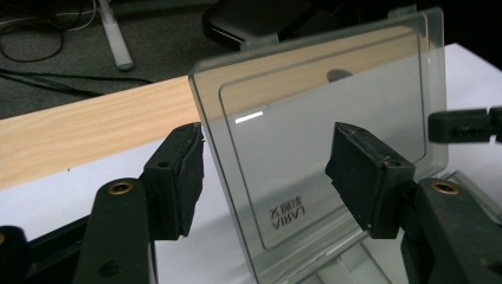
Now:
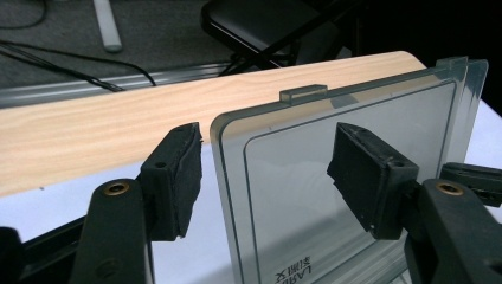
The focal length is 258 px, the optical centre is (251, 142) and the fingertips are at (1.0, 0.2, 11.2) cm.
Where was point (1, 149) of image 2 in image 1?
[33, 144]
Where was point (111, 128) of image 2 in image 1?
[125, 119]
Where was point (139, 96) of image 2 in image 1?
[145, 91]
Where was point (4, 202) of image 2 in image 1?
[35, 185]
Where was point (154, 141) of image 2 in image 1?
[163, 127]
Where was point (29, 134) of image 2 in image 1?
[55, 130]
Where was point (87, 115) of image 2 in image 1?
[101, 111]
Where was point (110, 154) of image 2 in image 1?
[125, 141]
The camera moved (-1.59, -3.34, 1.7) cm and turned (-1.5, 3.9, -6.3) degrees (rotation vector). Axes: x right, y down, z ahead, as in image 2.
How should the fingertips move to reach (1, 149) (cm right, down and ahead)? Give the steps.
In image 1: (33, 144)
Lens distortion: small
Without the rotation = (33, 144) rotated by (1.5, -3.9, 6.3) degrees = (2, 111)
Disparity in y = 111 − 149 = -38 px
Pixels from centre = 111 − 142 = -31 px
Depth = (focal length × move down − pixels from centre × move ahead) / disparity = (258 × (-3.34) − (-31) × 1.7) / (-38) = (-861.72 − (-52.7)) / (-38) = -809.02 / (-38) = 21.3 cm
Right of the camera ≈ -20.8 cm
Down from the camera ≈ 0.6 cm
From the fingertips = (right, down, depth) − fingertips = (-20.8, 0.6, 21.3) − (1.0, 0.2, 11.2) = (-21.8, 0.4, 10.1) cm
Between the fingers? no
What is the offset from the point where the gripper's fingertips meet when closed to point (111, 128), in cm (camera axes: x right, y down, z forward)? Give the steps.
In image 1: (125, 119)
Lens distortion: small
Without the rotation = (125, 119) rotated by (1.5, -3.9, 6.3) degrees = (106, 96)
Disparity in y = 96 − 128 = -32 px
Pixels from centre = 96 − 142 = -46 px
Depth = (focal length × move down − pixels from centre × move ahead) / disparity = (258 × (-3.34) − (-46) × 1.7) / (-32) = (-861.72 − (-78.2)) / (-32) = -783.52 / (-32) = 24.5 cm
Right of the camera = (x − centre x) × depth / focal length = (111 − 251) × 24.5 / 258 = -13.3 cm
Down from the camera = (y − centre y) × depth / focal length = (128 − 142) × 24.5 / 258 = -1.3 cm
From the fingertips = (right, down, depth) − fingertips = (-13.3, -1.3, 24.5) − (1.0, 0.2, 11.2) = (-14.3, -1.5, 13.3) cm
Between the fingers? no
